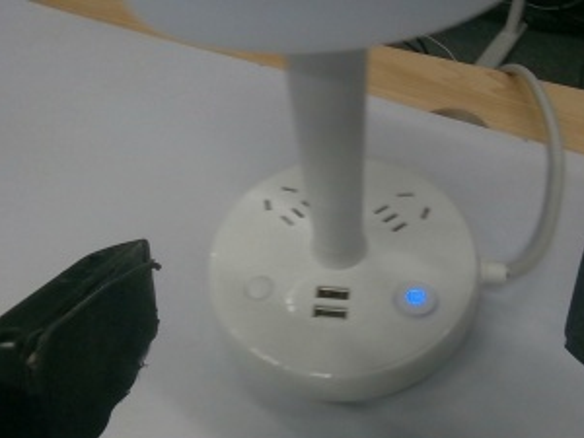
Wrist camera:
I'm about to grab the round button at (415,296). How wide is it in mm?
=> 16 mm
